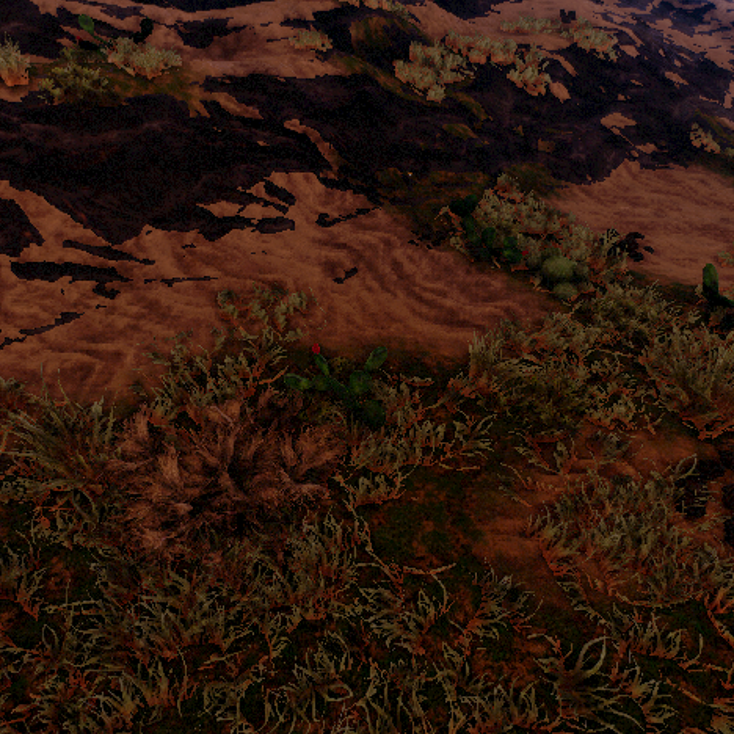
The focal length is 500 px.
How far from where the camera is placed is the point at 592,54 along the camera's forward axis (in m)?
9.81

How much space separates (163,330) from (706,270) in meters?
4.06

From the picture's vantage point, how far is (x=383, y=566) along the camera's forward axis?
2226 mm

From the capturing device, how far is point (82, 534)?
229 centimetres

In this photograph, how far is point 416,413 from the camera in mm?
3216

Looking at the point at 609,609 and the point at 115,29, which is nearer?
the point at 609,609

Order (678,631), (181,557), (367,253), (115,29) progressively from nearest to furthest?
(678,631)
(181,557)
(367,253)
(115,29)

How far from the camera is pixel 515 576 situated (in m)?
2.18

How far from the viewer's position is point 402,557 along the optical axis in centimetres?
226

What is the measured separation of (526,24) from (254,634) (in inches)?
478

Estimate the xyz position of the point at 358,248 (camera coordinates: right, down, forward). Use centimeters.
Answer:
(-8, -110, 482)

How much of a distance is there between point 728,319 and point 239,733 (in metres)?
4.38

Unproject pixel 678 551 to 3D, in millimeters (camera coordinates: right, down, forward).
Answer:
(1446, 862, 2292)

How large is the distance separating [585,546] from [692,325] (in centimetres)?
288

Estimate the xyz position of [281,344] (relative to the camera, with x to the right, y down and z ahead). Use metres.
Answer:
(-0.62, -0.15, 3.64)

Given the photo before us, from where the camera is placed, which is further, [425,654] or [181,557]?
[181,557]

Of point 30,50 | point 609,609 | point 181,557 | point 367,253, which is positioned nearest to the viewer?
point 609,609

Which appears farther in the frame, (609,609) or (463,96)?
(463,96)

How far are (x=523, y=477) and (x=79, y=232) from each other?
3.72 m

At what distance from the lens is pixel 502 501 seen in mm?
2565

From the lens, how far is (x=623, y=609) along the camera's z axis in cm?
203

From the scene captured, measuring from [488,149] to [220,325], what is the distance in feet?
16.8

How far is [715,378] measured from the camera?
314 centimetres
